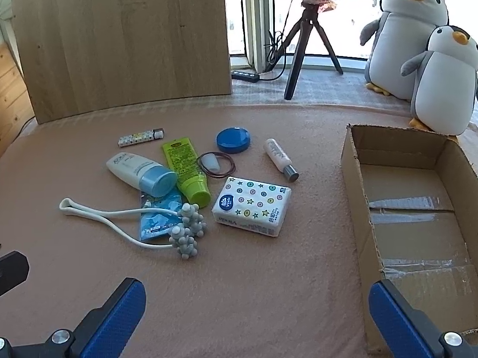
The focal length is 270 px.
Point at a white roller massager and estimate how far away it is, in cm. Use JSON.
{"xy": [186, 240], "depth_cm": 25.5}
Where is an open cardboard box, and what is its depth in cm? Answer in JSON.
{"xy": [428, 223], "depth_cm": 28.3}
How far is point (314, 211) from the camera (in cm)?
31.0
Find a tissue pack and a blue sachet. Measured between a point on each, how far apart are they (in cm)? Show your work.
Tissue pack: at (251, 206), depth ≈ 28.3 cm
Blue sachet: at (158, 217), depth ≈ 30.5 cm
Offset in the image plane ≈ 11.3 cm
Depth offset = 30.5 - 28.3 = 2.2 cm
Total distance = √(offset in the image plane² + depth offset²) = √(11.3² + 2.2²) = 11.5 cm
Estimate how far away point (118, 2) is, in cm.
35.8
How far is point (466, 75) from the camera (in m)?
0.302
